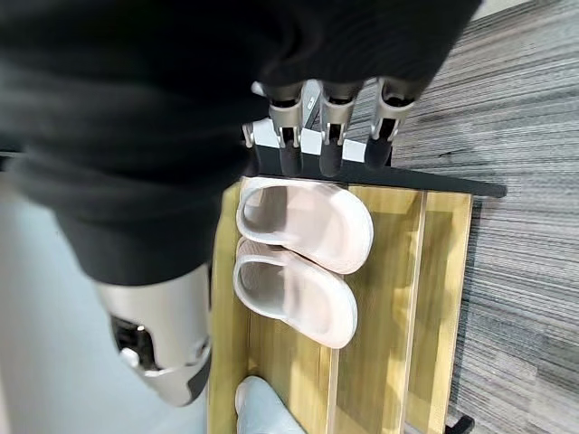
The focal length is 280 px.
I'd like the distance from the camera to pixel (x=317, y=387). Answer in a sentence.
Seen from the camera, pixel (x=317, y=387) lies at a depth of 35.8 centimetres.

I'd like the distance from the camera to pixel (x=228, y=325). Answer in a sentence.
Seen from the camera, pixel (x=228, y=325) lies at a depth of 47.5 centimetres.

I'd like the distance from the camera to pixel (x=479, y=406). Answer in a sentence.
Seen from the camera, pixel (x=479, y=406) lies at a depth of 58.7 centimetres.

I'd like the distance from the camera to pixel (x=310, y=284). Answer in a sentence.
Seen from the camera, pixel (x=310, y=284) lies at a depth of 32.1 centimetres.

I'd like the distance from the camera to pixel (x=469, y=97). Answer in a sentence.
Seen from the camera, pixel (x=469, y=97) lies at a depth of 57.9 centimetres.

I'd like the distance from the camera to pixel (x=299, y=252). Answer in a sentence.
Seen from the camera, pixel (x=299, y=252) lies at a depth of 33.7 centimetres.

